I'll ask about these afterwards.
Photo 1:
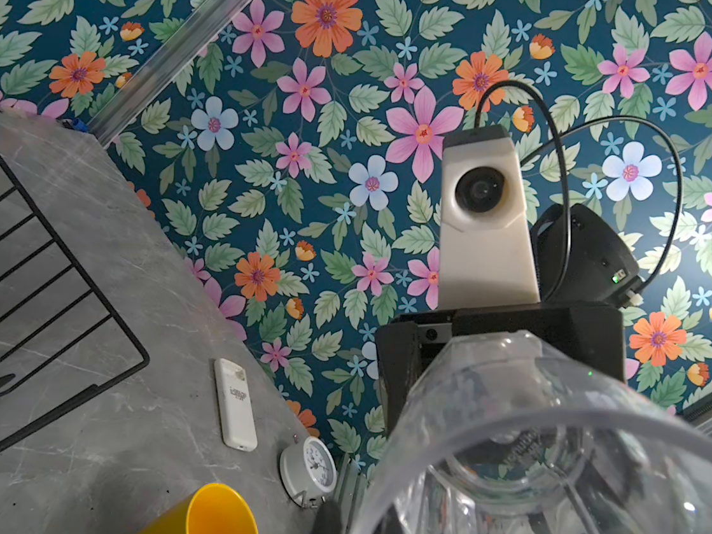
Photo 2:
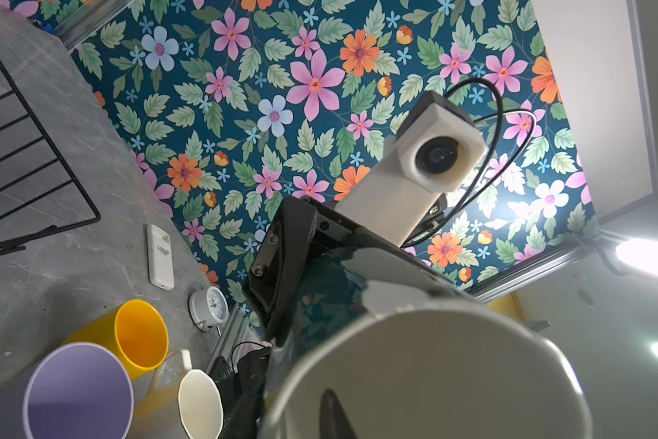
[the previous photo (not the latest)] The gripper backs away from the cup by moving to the right.
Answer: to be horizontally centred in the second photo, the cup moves right.
